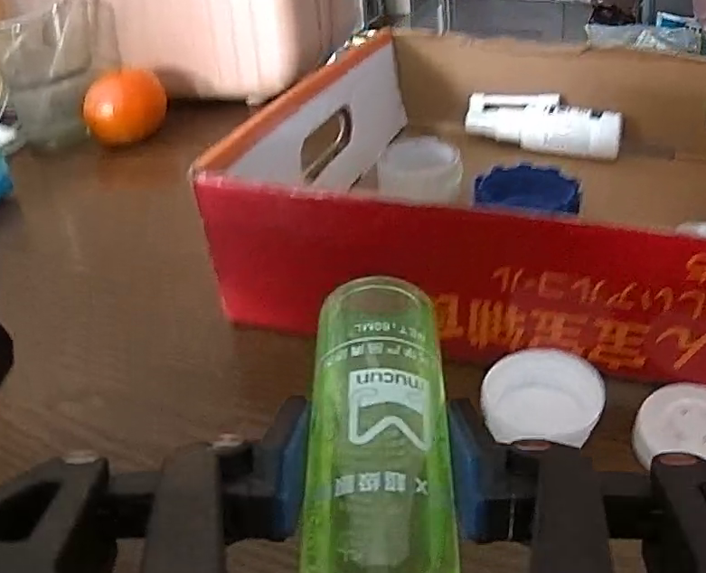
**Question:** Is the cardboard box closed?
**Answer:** No, it's open at the top.

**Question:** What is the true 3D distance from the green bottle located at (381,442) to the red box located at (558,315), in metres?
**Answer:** 0.121

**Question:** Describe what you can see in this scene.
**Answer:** A gripper holds a translucent green bottle with white printing over a dark brown table. Behind it is an open red cardboard box containing a few small items, including a blue ridged cap and a white plastic object. White caps sit in front of the box, and an orange round fruit and a clear glass container are at the back left.

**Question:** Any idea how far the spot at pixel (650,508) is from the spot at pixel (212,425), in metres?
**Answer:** 0.184

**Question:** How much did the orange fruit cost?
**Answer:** Can't tell from the photo.

